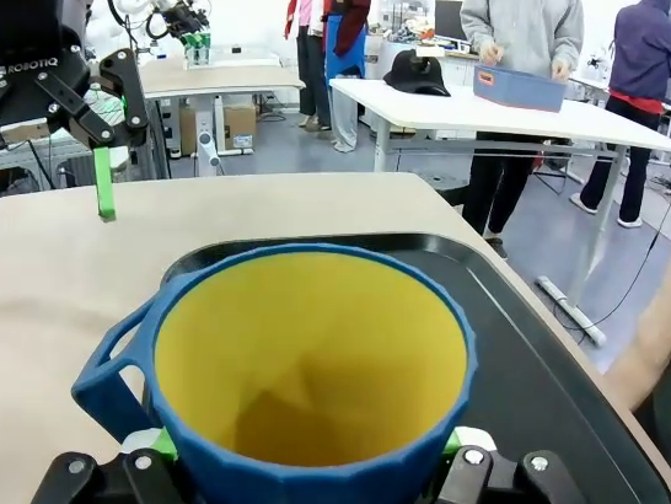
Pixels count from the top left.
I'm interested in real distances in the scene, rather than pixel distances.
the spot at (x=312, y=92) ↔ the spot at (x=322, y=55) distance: 34.1 cm
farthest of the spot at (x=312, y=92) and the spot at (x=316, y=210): the spot at (x=312, y=92)
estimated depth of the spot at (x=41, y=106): 20.2 cm
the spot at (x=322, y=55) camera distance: 345.8 cm
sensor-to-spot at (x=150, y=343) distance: 9.4 cm
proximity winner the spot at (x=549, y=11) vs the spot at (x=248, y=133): the spot at (x=549, y=11)
